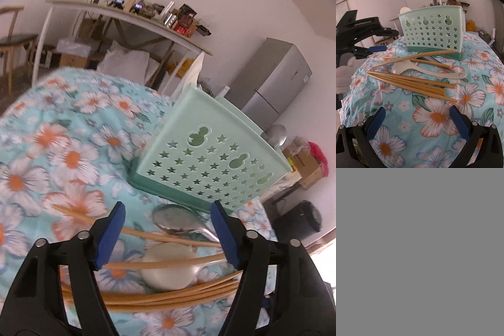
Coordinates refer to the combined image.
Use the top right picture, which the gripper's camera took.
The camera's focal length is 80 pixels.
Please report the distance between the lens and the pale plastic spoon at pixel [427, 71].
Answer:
It's roughly 16.7 cm from the lens.
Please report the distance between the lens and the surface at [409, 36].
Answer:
It's roughly 22.0 cm from the lens.
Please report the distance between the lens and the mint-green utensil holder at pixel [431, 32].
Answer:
It's roughly 17.6 cm from the lens.
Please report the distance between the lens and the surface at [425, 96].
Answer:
It's roughly 12.6 cm from the lens.
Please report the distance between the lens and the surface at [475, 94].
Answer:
It's roughly 10.7 cm from the lens.
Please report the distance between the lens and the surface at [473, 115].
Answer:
It's roughly 8.7 cm from the lens.
